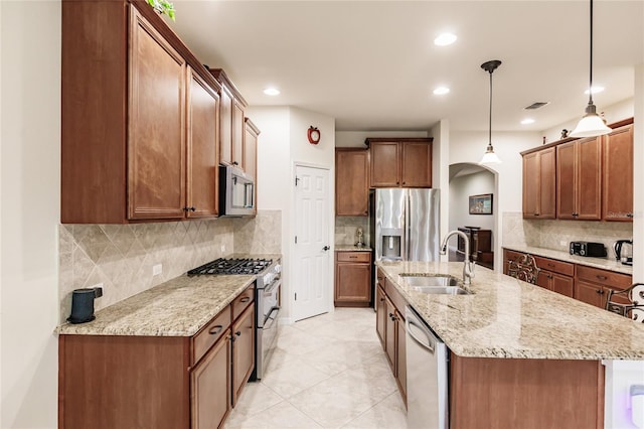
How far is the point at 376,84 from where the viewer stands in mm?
3342

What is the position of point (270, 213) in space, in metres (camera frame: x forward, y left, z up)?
(4.01, 0.67, 0.01)

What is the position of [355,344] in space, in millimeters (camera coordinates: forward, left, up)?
(3402, -368, -1423)

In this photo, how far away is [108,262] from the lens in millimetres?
1767

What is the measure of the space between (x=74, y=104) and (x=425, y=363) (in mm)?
2072

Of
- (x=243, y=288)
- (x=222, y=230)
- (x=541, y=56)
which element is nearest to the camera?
(x=243, y=288)

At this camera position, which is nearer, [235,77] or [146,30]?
[146,30]

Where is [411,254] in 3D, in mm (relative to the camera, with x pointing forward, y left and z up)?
(4496, -1285, -573)

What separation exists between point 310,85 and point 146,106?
214 centimetres

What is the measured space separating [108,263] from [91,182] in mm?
547

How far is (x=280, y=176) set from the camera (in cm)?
400

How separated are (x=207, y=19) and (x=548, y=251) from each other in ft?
16.9

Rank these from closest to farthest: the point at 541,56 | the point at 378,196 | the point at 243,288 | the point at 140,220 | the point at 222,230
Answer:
the point at 140,220 < the point at 243,288 < the point at 541,56 < the point at 222,230 < the point at 378,196

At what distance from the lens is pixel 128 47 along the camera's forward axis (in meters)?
1.43

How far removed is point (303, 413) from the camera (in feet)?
7.35

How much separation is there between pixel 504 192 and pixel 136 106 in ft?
18.0

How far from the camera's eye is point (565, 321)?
1.50 m

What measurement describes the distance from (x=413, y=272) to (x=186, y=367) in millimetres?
1863

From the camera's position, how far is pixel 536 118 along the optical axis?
4547mm

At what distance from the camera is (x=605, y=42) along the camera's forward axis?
249 cm

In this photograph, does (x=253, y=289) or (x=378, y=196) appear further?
(x=378, y=196)

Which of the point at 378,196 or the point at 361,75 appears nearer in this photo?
the point at 361,75

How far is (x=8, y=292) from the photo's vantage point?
1.25 m
